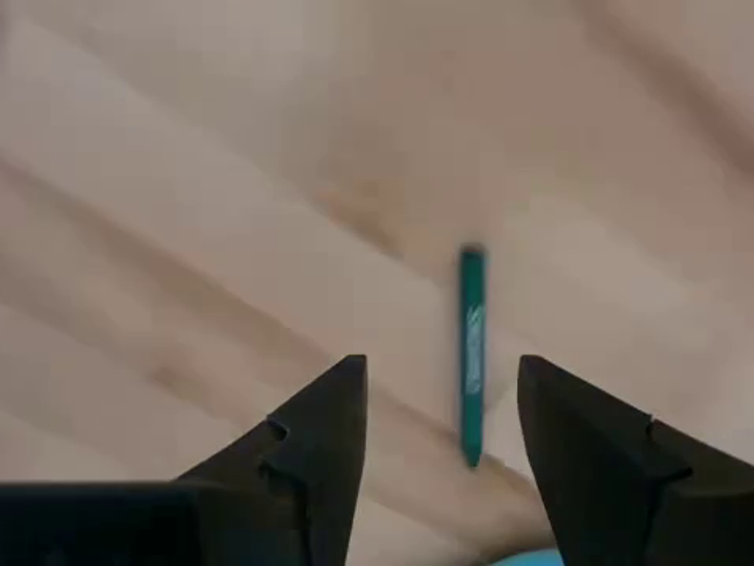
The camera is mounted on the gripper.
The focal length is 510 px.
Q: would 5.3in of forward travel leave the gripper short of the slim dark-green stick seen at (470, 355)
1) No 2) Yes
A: 1) No
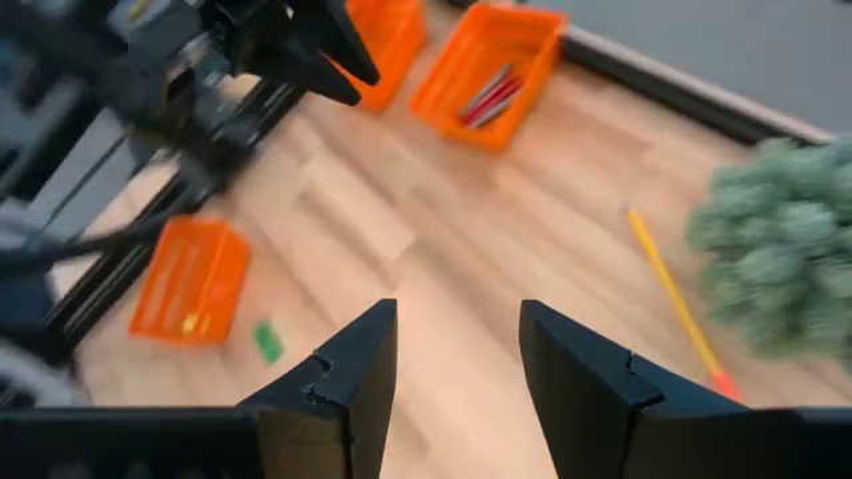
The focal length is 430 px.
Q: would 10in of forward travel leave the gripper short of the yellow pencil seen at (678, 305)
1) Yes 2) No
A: 2) No
